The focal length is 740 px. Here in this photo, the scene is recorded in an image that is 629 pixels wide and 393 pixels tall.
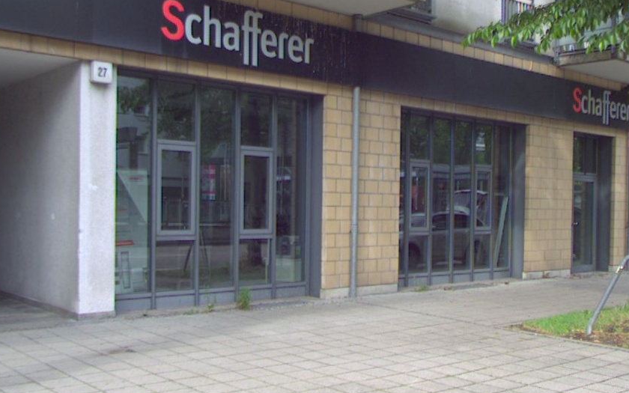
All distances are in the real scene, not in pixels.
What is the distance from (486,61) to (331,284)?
498 centimetres

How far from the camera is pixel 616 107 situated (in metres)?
16.3

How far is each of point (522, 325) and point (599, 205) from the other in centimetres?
878

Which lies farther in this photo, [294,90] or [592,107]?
[592,107]

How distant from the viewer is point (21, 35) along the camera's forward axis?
8213 mm

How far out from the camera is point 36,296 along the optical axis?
979cm

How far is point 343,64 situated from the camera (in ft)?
36.3

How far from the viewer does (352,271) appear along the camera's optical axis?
1135 cm

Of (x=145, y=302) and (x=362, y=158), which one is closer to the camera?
(x=145, y=302)

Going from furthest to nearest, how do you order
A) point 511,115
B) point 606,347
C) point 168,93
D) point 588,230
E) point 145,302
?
point 588,230 → point 168,93 → point 511,115 → point 145,302 → point 606,347

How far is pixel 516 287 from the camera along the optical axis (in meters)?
13.1

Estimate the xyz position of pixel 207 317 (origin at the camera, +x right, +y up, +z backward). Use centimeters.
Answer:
(-132, -144, -920)

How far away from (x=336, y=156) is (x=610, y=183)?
855 cm

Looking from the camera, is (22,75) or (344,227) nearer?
(22,75)

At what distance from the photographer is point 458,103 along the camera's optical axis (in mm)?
13089

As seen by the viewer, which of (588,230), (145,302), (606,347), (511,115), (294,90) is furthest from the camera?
(588,230)

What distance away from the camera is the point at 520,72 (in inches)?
557

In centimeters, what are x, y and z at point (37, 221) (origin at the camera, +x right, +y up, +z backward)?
(-367, -31, -983)

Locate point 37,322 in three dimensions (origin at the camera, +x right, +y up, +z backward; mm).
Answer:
(-3170, -1384, -8454)

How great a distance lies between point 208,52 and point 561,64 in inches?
335

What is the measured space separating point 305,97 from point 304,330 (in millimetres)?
4294

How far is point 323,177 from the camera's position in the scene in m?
11.2

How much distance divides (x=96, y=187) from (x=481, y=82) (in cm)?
734
